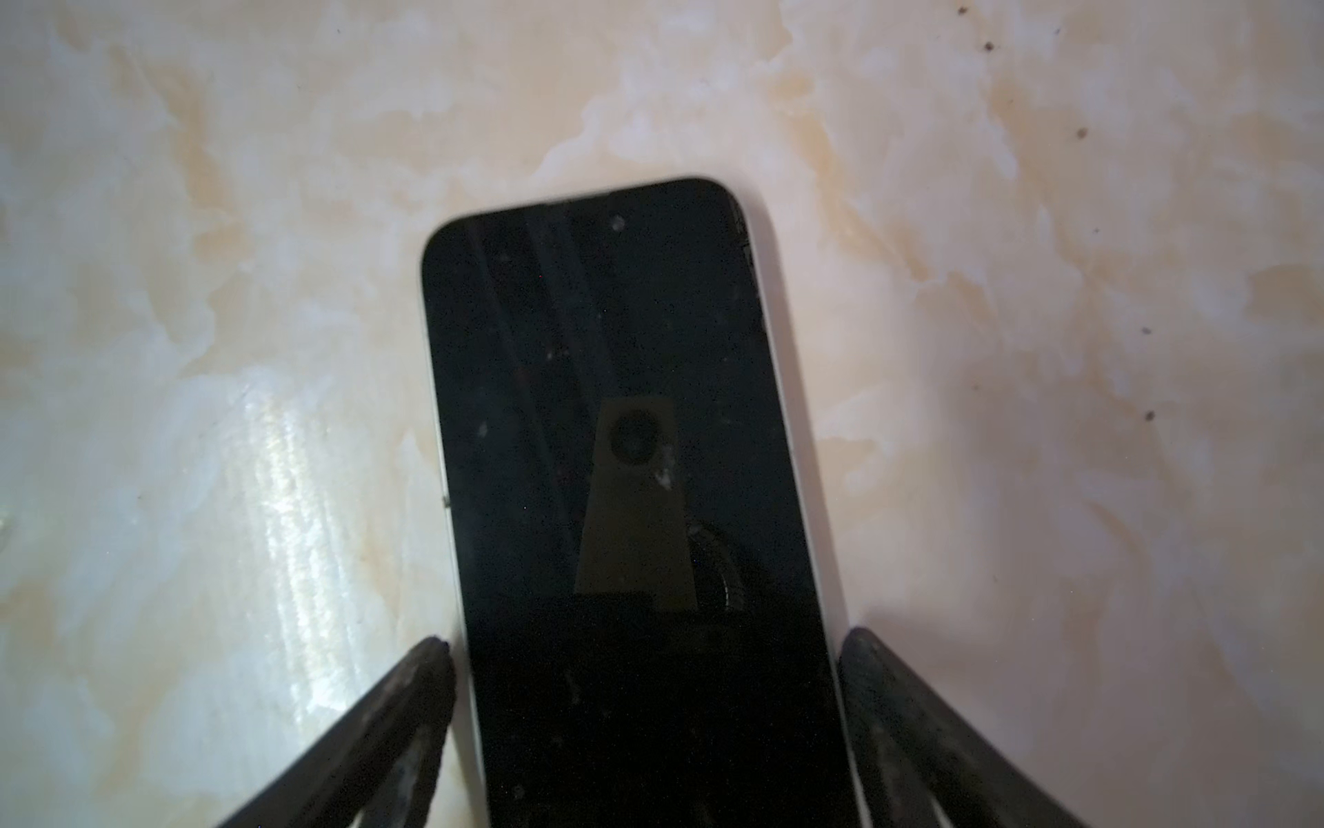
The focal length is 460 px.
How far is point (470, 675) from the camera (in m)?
0.092
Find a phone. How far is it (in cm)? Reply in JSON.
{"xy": [655, 679], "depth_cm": 9.2}
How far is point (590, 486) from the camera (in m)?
0.095
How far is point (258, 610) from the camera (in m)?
0.098
